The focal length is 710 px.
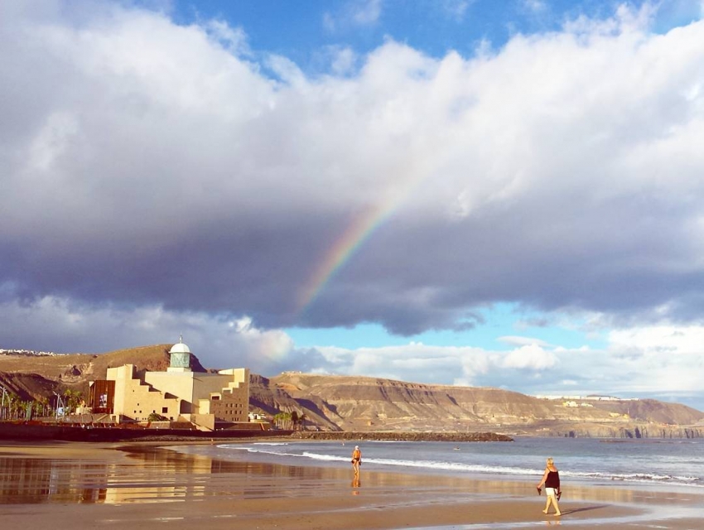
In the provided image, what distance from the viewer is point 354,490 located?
2939 centimetres

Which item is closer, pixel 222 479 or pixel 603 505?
pixel 603 505

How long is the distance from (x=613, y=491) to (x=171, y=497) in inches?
792

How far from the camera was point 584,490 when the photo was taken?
3319cm

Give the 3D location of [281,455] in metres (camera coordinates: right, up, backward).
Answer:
(-7.07, -18.99, -71.12)

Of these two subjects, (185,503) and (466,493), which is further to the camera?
(466,493)

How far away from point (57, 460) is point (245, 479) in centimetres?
1904

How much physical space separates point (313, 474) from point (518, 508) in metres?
17.3

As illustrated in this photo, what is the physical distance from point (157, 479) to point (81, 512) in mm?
12926

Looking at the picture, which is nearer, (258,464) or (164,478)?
(164,478)

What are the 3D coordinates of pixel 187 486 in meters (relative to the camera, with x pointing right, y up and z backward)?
(-6.73, -9.07, -29.16)

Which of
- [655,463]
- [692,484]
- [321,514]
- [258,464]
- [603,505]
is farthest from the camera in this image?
[655,463]

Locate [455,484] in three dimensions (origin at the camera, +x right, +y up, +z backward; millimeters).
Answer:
(5024, -10673, -34688)

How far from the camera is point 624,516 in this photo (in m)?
23.0

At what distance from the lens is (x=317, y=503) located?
2441cm

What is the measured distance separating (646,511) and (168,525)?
16129 mm

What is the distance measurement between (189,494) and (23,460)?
23932 mm

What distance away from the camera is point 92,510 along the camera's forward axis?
20500 mm

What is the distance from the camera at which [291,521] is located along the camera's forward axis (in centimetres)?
1980

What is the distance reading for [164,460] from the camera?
50.3 meters

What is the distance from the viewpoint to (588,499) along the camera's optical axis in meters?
28.4

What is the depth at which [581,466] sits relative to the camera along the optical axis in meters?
63.3

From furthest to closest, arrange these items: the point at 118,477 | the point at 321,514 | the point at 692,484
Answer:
the point at 692,484 → the point at 118,477 → the point at 321,514
